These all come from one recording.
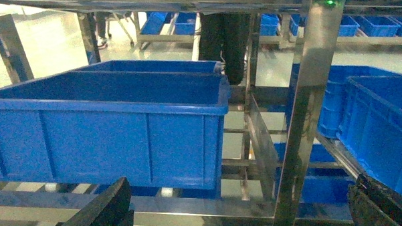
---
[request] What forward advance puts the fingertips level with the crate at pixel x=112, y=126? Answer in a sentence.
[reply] Counting only the direction the gripper points, the crate at pixel x=112, y=126 is ahead of the jaw tips by 329 mm.
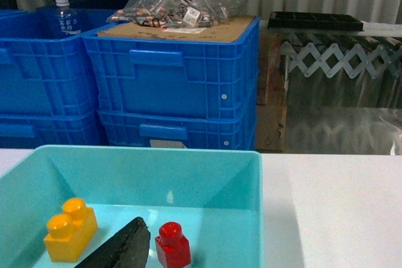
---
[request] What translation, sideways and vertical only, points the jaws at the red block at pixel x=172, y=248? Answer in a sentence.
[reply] The sideways and vertical offset from the gripper's axis to the red block at pixel x=172, y=248 is 100 mm to the left and 216 mm down.
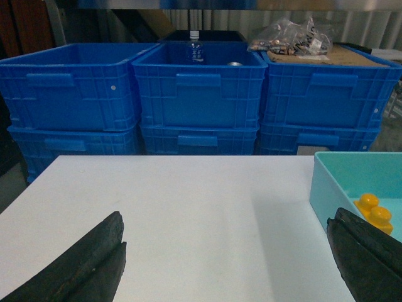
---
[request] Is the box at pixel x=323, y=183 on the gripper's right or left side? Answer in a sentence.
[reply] Measured against the claw, the box at pixel x=323, y=183 lies right.
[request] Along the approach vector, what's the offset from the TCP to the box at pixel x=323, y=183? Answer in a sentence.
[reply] Projected onto the approach axis, the distance from the fingertips to the box at pixel x=323, y=183 comes to 259 mm.
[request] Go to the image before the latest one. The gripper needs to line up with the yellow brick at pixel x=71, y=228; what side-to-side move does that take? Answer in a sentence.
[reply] Centering the tool tip on the yellow brick at pixel x=71, y=228 calls for a sideways translation of 224 mm to the left.
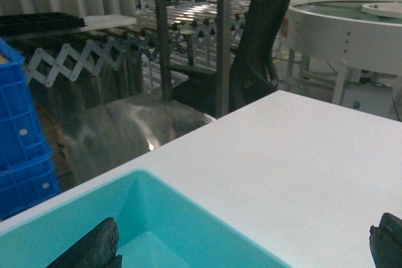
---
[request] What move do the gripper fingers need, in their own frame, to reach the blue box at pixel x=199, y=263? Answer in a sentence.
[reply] The displacement from the fingertips to the blue box at pixel x=199, y=263 in the end-effector frame is 34 mm to the left, 231 mm down and 176 mm forward.
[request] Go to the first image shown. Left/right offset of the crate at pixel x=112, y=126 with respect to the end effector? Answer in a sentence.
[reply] The left/right displacement of the crate at pixel x=112, y=126 relative to the tool tip is 194 mm to the left.
